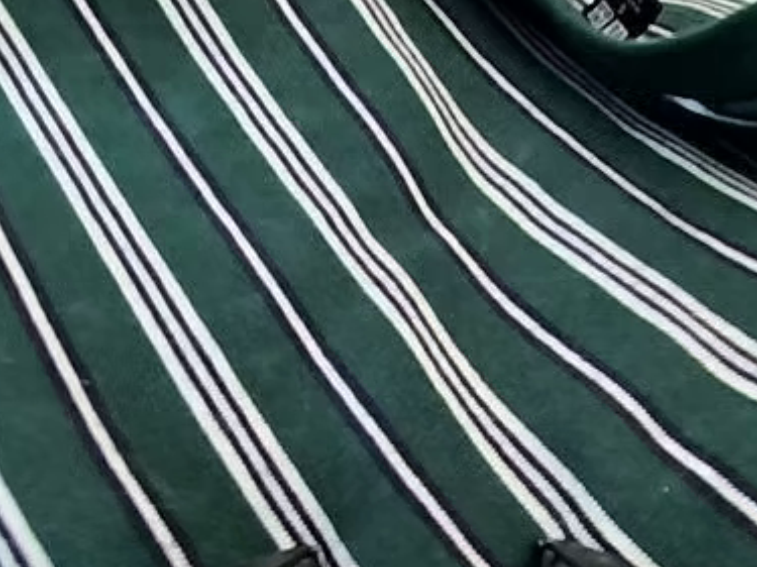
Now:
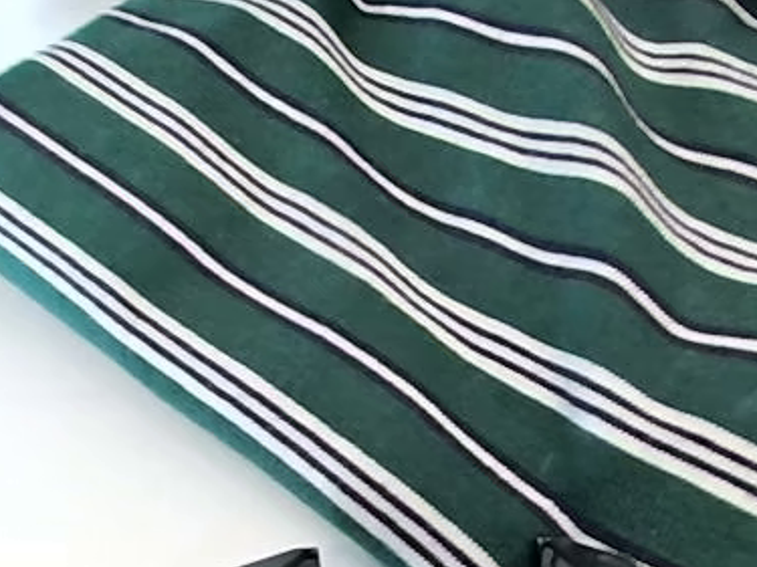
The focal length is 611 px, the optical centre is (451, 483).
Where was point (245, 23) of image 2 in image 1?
out of view
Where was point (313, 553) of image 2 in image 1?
on the gripper
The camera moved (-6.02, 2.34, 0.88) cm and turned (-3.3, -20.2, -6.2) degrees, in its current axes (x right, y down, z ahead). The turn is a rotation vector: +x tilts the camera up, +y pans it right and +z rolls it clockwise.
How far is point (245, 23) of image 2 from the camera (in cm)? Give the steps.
In image 1: out of view, so can't triangulate
Depth: about 14.7 cm
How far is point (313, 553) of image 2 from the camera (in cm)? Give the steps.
In image 1: it moves with the camera, so can't triangulate
Depth: about 8.9 cm
